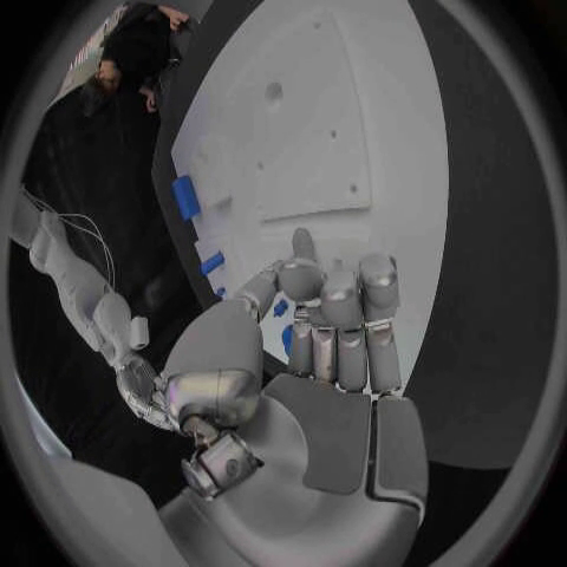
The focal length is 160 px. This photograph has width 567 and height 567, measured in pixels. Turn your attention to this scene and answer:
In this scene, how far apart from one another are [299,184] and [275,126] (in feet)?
0.142

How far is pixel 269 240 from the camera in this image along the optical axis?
0.541 ft

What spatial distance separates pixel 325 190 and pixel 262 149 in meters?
0.064

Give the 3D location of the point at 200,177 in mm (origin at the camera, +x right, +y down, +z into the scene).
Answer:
(-111, -112, 175)

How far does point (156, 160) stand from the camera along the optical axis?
0.341 metres

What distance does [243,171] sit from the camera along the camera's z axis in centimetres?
15.2

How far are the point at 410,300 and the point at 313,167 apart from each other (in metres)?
0.109

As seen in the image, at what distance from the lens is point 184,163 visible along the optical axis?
222 mm

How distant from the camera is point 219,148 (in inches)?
5.90

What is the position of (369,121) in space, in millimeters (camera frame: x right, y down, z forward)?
(52, -81, 71)

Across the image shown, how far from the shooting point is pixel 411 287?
0.098m

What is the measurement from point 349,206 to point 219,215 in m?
0.191

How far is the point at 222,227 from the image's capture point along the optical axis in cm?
22.7

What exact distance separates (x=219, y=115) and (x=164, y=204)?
452mm

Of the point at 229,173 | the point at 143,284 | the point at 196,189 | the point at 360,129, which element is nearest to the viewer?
the point at 360,129

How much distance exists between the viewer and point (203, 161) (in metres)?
0.158

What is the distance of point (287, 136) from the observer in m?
0.100

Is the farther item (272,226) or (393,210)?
(272,226)

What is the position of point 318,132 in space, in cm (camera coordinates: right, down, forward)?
(2.2, -8.1, 8.7)

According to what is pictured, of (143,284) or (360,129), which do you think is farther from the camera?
(143,284)

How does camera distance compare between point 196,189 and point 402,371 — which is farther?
point 196,189

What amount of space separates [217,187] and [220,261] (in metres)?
0.095

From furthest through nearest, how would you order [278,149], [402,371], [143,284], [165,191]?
1. [143,284]
2. [165,191]
3. [402,371]
4. [278,149]
